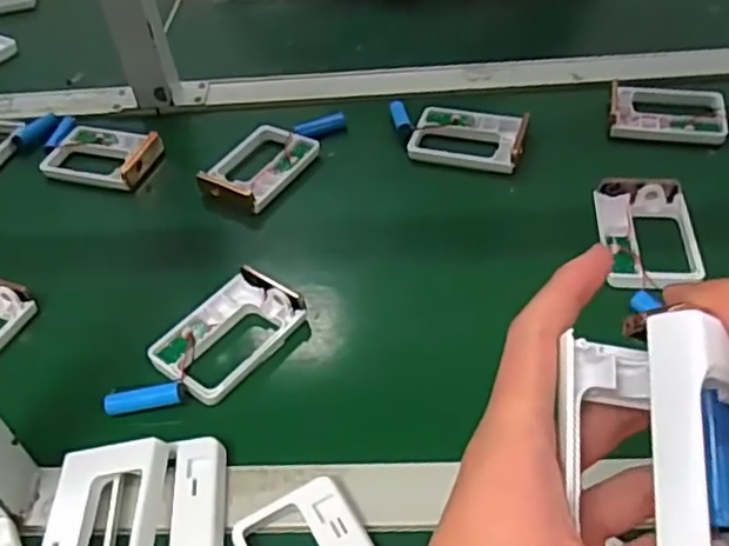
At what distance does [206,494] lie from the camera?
1.390 ft

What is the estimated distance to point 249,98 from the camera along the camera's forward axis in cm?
77.1

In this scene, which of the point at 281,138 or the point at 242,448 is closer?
the point at 242,448

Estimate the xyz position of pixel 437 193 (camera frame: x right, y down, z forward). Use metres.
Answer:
(0.065, -0.070, 0.647)

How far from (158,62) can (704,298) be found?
63.3cm

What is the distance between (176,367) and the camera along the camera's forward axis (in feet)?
1.642

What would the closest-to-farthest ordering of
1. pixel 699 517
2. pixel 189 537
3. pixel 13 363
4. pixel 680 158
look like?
pixel 699 517 → pixel 189 537 → pixel 13 363 → pixel 680 158

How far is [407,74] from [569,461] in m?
0.590

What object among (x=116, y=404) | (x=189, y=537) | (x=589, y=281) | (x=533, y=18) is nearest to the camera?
(x=589, y=281)

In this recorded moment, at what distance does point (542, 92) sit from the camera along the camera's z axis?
70.3 cm

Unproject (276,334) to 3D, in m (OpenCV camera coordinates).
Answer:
(-0.062, 0.044, 0.520)

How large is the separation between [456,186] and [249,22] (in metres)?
0.429

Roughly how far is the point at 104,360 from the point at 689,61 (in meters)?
0.604

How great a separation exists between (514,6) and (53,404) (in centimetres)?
66.7

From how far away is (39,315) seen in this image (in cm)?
56.9

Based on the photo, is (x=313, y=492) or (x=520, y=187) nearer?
(x=313, y=492)

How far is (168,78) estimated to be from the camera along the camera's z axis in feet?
2.431

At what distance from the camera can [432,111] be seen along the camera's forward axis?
0.692 metres

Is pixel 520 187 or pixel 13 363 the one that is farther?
pixel 520 187

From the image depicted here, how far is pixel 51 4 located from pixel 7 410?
651mm

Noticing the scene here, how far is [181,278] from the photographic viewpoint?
0.638 metres

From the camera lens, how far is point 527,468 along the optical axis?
0.199m

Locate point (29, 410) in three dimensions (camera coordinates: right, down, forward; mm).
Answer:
(-228, 93, 502)
